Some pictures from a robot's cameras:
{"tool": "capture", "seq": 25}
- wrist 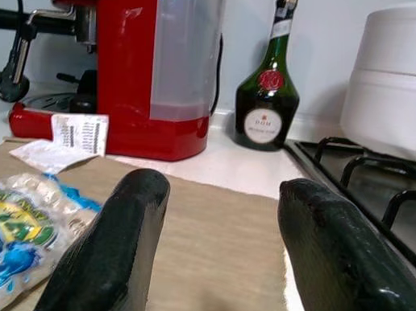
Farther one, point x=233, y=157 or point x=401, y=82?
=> I'd go with point x=233, y=157.
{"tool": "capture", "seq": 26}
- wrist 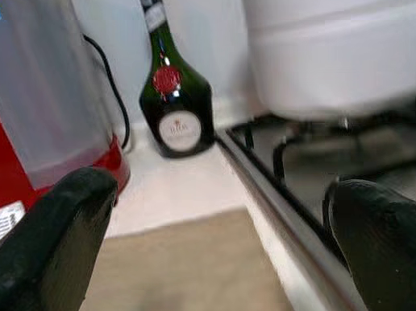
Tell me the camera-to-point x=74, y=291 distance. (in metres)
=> I'd estimate 0.072 m.
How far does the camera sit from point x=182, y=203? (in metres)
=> Estimated at 0.353 m.
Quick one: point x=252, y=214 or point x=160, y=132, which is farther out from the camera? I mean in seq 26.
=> My answer is point x=160, y=132.
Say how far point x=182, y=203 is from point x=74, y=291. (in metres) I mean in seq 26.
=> About 0.282 m apart.
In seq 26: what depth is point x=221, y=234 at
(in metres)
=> Around 0.280 m.
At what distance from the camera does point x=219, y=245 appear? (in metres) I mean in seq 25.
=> Roughly 0.238 m.
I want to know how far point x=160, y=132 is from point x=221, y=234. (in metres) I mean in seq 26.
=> approx 0.209 m
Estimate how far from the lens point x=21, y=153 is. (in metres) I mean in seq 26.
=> Somewhere near 0.313 m.
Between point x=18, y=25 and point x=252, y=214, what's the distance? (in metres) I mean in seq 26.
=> That's roughly 0.274 m.
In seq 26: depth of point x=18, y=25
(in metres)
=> Somewhere near 0.289 m.
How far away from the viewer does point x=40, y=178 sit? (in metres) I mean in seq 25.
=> Point x=40, y=178 sits about 0.238 m away.
